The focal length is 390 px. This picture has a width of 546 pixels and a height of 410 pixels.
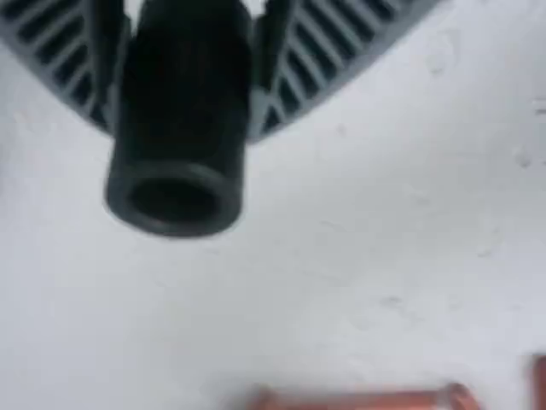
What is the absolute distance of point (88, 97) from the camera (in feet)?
0.371

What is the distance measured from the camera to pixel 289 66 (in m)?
0.099

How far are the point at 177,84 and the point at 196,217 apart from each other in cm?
3.7

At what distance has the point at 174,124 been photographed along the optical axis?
100 millimetres

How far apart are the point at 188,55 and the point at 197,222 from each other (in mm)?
47

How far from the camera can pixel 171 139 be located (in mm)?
98

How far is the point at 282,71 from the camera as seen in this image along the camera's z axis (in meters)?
0.100

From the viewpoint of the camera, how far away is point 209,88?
0.106 m

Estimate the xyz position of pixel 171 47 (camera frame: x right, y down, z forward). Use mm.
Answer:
(-27, -43, 109)

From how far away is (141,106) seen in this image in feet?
0.339

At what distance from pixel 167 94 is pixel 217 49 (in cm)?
2.1

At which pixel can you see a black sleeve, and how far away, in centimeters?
(175,196), 11.4 centimeters

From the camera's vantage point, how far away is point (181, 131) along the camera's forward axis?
99 mm

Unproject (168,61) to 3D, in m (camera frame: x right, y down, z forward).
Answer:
(-0.027, -0.038, 0.107)
